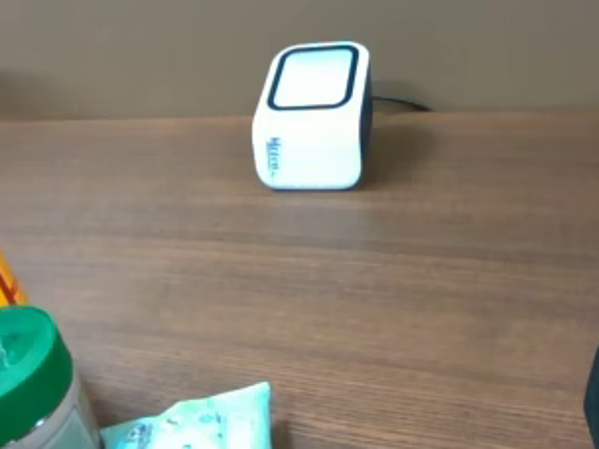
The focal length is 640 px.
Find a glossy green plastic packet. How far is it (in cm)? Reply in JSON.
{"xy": [199, 448], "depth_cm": 27.0}
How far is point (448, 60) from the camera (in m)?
0.606
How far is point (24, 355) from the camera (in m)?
0.267
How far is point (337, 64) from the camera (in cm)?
54.9
